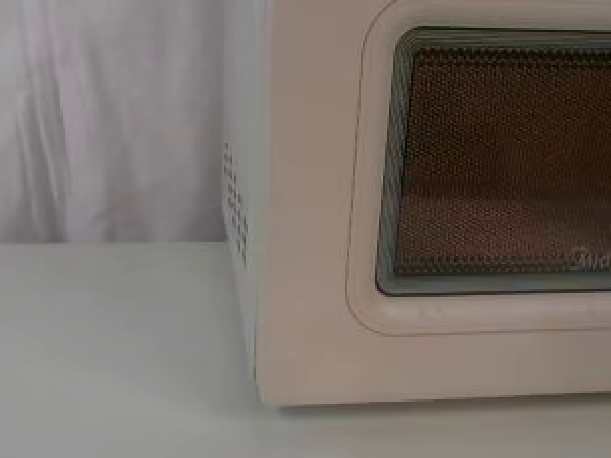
How far are the spot at pixel (517,261) and the spot at pixel (291,339) from each other? [cm] Number only.
11.3
Can you tell how far the spot at pixel (368,109) is from the camera? [cm] Number only.
33.5
The spot at pixel (541,182) or the spot at pixel (87,253), which one's closer?
spot at pixel (541,182)
I want to know how far the spot at pixel (517,261) is from the camera. [cm] Number only.
38.2
How do the spot at pixel (513,287) and the spot at pixel (261,43) compare, which is closer to the camera?
spot at pixel (261,43)
The spot at pixel (87,253) to the spot at pixel (513,287), how far? [cm] Number only.
33.2
Please report the distance between the lens and the spot at pixel (291,339). [cm] Number only.
37.1
